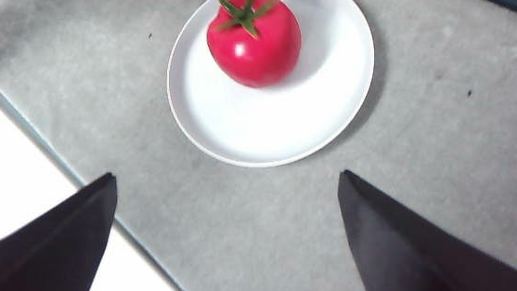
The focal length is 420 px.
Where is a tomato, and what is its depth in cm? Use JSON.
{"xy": [253, 33], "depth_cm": 32.7}
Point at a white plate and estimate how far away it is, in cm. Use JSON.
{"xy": [274, 125], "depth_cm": 35.9}
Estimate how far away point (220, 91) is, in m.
0.389
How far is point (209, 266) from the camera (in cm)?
33.4
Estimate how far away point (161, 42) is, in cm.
43.8
